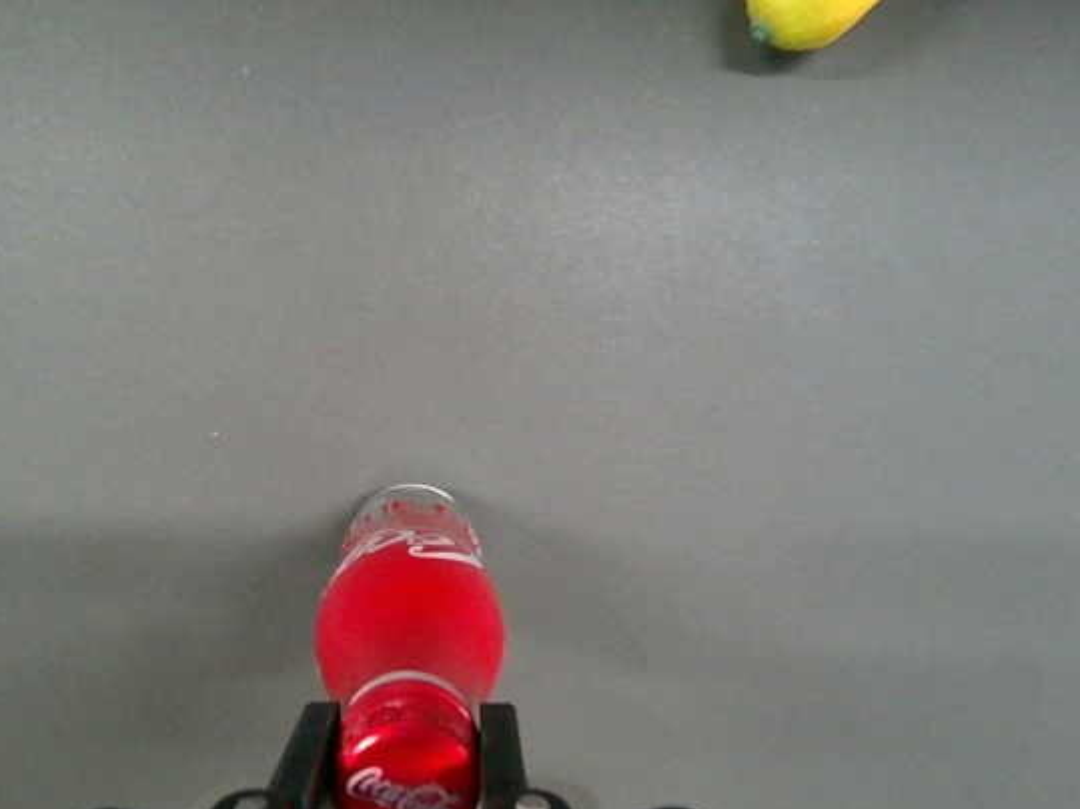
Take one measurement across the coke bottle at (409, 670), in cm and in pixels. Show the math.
Physical size ≈ 4.0 cm
Edges: (321, 670), (499, 670)
Size in the image = 499 − 321 = 178 px
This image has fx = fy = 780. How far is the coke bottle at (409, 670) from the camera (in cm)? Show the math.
Distance = focal length × physical size / size in the image = 780 × 4.0 / 178 = 17.5 cm
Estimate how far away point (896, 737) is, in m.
0.36
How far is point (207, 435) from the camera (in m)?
0.32
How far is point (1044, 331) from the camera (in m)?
0.34
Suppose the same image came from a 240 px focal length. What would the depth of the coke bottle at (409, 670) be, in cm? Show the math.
Distance = focal length × physical size / size in the image = 240 × 4.0 / 178 = 5.4 cm
